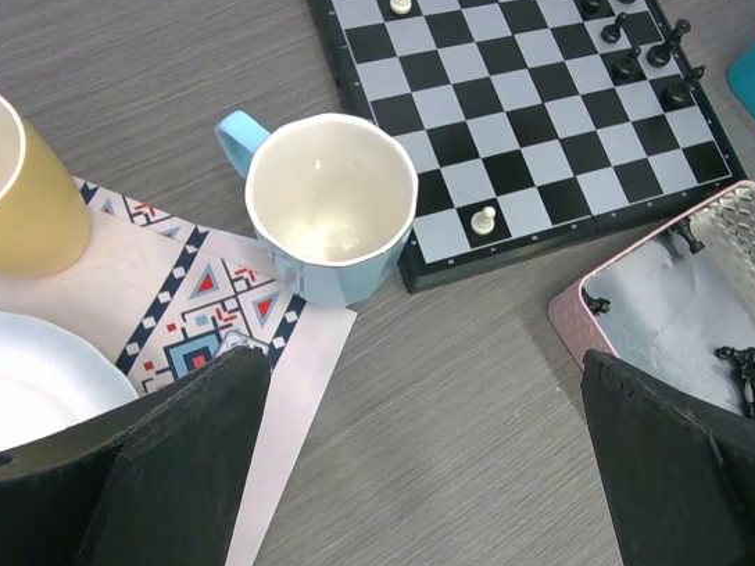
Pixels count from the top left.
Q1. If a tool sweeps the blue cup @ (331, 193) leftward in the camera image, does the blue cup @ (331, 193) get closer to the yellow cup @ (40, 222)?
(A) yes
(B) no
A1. (A)

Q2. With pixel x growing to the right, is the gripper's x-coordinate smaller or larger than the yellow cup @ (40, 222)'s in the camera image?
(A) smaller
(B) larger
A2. (B)

